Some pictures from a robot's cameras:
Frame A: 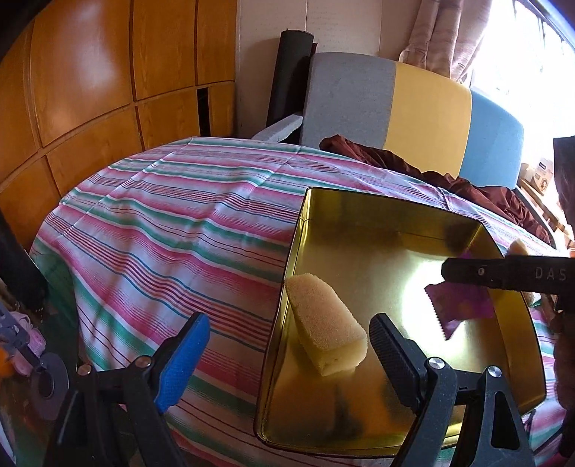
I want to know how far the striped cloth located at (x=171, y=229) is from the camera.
Its depth is about 29.3 cm.
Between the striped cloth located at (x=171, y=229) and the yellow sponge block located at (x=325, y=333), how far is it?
25.7 cm
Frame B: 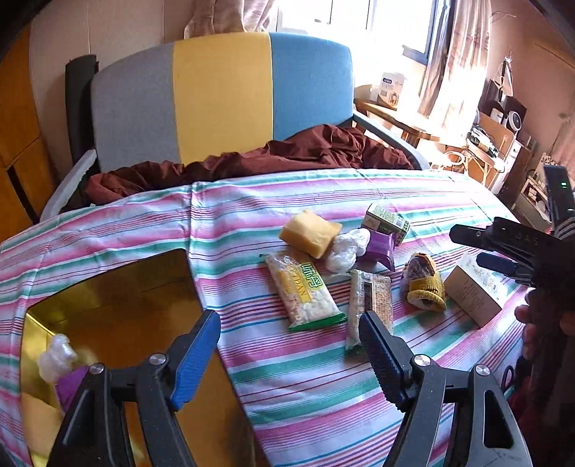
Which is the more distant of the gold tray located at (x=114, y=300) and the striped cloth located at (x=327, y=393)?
My answer is the gold tray.
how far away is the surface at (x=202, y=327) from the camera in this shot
Maybe 9.1 cm.
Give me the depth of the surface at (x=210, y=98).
It's 70.8 cm away.
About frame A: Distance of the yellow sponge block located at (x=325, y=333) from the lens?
It's about 13.1 cm away.
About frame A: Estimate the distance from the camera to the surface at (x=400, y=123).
80.2 cm or so.
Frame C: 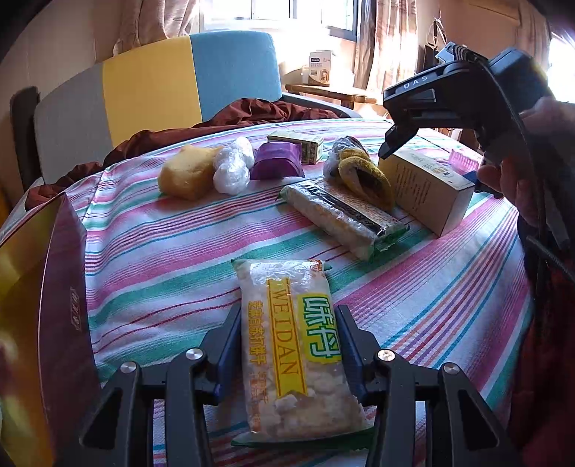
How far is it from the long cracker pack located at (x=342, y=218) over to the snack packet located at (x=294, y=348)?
About 10.3 cm apart.
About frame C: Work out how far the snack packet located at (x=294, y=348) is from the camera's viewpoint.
Depth: 8.9 cm.
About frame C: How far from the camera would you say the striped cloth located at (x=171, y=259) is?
Around 15.0 cm.
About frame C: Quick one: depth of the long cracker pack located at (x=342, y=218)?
The long cracker pack located at (x=342, y=218) sits about 16.3 cm away.
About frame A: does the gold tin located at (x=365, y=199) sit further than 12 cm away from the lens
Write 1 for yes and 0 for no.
1
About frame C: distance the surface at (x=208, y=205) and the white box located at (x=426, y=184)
About 20.3 cm, straight-line.
